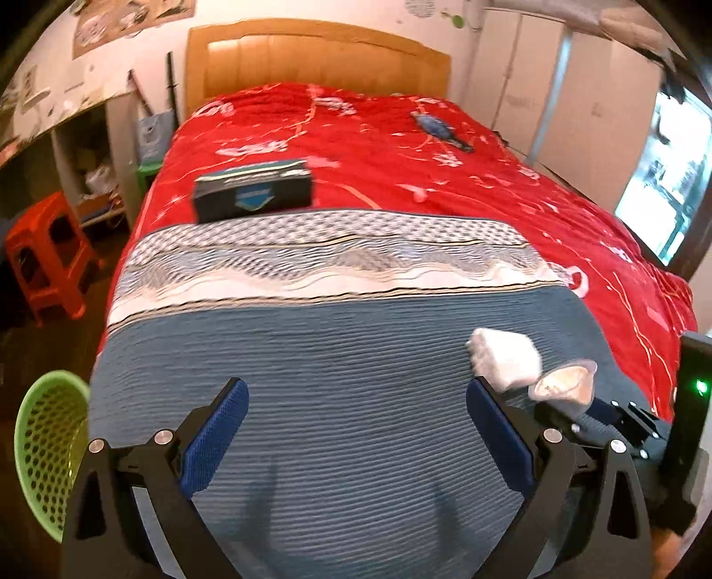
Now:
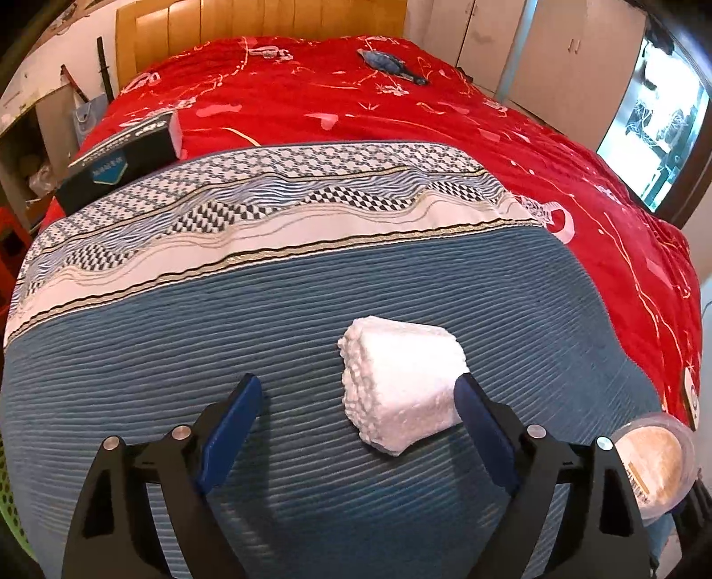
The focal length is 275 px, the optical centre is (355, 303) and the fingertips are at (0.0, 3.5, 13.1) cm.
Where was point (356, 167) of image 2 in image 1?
[447, 237]
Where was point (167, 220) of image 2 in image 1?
[327, 254]
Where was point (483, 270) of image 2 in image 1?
[530, 312]
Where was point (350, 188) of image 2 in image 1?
[450, 253]
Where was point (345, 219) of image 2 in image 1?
[453, 275]
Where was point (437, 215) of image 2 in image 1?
[502, 277]
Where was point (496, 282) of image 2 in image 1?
[538, 320]
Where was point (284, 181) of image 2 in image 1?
[408, 242]
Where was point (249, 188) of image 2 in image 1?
[389, 244]
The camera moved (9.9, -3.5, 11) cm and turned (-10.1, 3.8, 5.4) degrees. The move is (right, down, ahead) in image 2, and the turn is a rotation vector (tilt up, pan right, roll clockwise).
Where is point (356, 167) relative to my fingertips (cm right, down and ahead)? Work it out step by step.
Match in image 1: (447, 237)
Lens distortion: too large to triangulate
Depth ≈ 25.4 cm
Right of the camera ≈ 0.1 cm
Down from the camera ≈ -13.7 cm
Offset = (right, down, depth) - fingertips = (0.1, -13.7, 25.4) - (0.0, 3.5, 13.1) = (0.1, -17.2, 12.3) cm
Between the fingers? no
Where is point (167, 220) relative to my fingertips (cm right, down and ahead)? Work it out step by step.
Match in image 1: (327, 254)
Lens distortion: too large to triangulate
Depth ≈ 18.4 cm
Right of the camera ≈ -15.8 cm
Down from the camera ≈ -6.9 cm
Offset = (right, down, depth) - fingertips = (-15.8, -6.9, 18.4) - (0.0, 3.5, 13.1) = (-15.8, -10.4, 5.3) cm
Between the fingers? no
